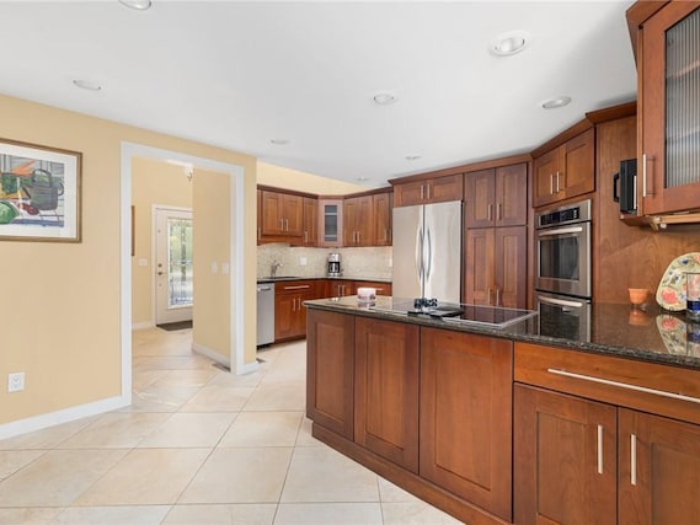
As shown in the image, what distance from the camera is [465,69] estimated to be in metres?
1.91

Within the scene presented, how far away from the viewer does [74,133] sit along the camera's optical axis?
106 inches

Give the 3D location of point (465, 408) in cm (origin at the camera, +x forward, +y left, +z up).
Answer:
(155, -53, -67)

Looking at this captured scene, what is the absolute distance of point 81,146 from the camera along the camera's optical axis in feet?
8.95

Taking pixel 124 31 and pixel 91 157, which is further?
pixel 91 157

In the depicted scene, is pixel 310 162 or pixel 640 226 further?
pixel 310 162

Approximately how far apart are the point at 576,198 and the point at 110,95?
3.49 m

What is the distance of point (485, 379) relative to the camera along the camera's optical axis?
1482 millimetres

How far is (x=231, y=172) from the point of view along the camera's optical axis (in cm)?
363

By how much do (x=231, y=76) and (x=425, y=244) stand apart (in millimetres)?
2791

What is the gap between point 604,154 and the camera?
7.97 feet

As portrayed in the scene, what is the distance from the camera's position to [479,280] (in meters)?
3.78

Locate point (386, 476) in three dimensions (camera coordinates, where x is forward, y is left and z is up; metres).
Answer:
(1.90, -0.21, -1.18)

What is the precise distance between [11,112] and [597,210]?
418 cm

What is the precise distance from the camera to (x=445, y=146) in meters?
3.28

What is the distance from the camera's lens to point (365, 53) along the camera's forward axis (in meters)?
1.78

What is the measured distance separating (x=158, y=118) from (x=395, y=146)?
2.00 meters

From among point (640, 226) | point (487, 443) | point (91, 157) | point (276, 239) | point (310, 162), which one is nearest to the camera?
point (487, 443)

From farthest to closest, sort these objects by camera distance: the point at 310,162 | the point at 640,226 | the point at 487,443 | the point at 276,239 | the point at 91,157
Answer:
the point at 276,239
the point at 310,162
the point at 91,157
the point at 640,226
the point at 487,443

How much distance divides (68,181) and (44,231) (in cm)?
41

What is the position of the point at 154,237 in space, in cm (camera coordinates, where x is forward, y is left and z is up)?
(613, 337, 42)

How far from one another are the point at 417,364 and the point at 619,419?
0.84 meters

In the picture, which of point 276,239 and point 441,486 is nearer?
point 441,486
